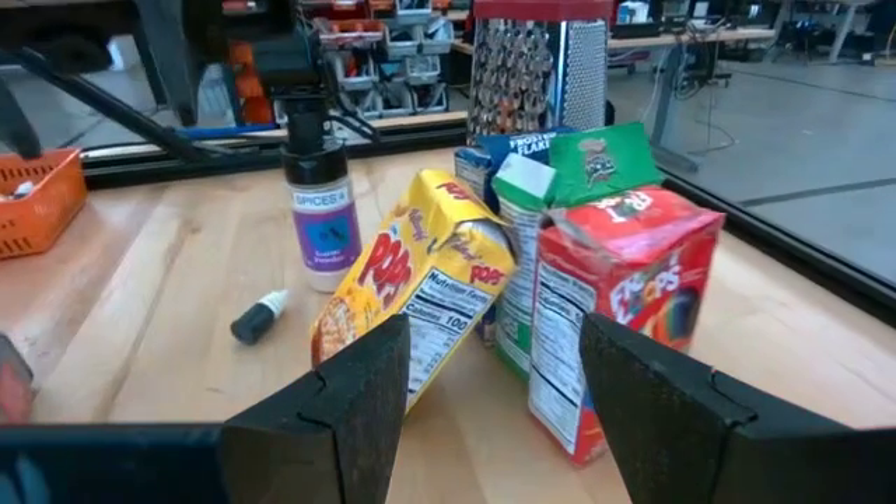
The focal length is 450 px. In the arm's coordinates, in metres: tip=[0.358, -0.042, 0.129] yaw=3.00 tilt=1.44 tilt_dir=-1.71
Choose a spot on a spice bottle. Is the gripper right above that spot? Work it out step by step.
Spice bottle: at (318, 196)
Where the gripper would land: below the picture
Offset right in the picture: about -0.102 m
Offset up in the picture: about 0.204 m
Picture right, in the arm's axes = (cos(yaw), sin(yaw)) = (cos(3.00), sin(3.00)) = (-0.990, 0.141)
Picture up, in the arm's axes = (-sin(yaw), cos(yaw)) = (-0.141, -0.990)
Move = offset right * picture right + offset up * picture up = -0.102 * (-0.990, 0.141) + 0.204 * (-0.141, -0.990) = (0.072, -0.216) m
New position = tip + move = (0.358, -0.042) + (0.072, -0.216) = (0.430, -0.258) m
Distance to move = sqrt(0.072^2 + (-0.216)^2) = 0.228 m
Lined up (within 0.02 m)? 0.228 >= 0.02, so no
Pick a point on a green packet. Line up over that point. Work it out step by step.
Green packet: at (604, 158)
Where the gripper would land: below the picture
Offset right in the picture: about 0.063 m
Offset up in the picture: about 0.122 m
Picture right, in the arm's axes = (cos(yaw), sin(yaw)) = (cos(3.00), sin(3.00)) = (-0.990, 0.141)
Picture up, in the arm's axes = (-sin(yaw), cos(yaw)) = (-0.141, -0.990)
Move = offset right * picture right + offset up * picture up = 0.063 * (-0.990, 0.141) + 0.122 * (-0.141, -0.990) = (-0.080, -0.112) m
New position = tip + move = (0.358, -0.042) + (-0.080, -0.112) = (0.278, -0.154) m
Distance to move = sqrt((-0.080)^2 + (-0.112)^2) = 0.138 m
Lined up to begin with (within 0.02 m)? 0.138 >= 0.02, so no
